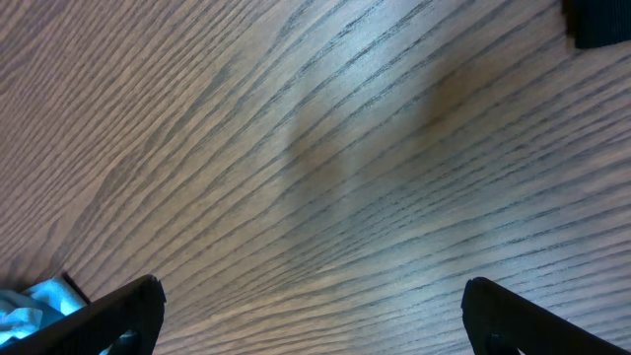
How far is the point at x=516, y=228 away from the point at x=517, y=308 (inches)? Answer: roughly 3.4 in
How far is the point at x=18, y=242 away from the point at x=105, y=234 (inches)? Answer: roughly 3.9 in
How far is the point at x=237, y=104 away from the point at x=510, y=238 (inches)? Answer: roughly 5.8 in
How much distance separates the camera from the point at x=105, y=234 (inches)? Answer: roughly 8.9 in
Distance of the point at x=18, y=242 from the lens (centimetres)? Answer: roughly 25.8 cm
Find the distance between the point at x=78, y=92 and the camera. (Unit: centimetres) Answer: roughly 18.9 cm
